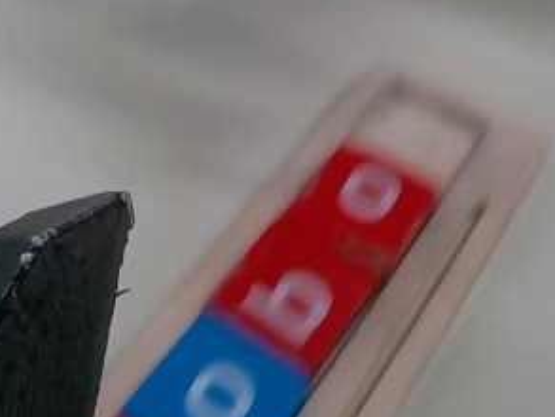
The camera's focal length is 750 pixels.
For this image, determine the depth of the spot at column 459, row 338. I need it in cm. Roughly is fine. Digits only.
19

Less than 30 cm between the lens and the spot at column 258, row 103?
yes

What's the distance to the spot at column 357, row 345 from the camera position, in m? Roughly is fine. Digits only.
0.18

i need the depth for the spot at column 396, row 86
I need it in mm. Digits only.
228

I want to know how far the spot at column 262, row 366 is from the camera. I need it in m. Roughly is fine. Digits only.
0.18

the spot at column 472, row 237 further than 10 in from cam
no

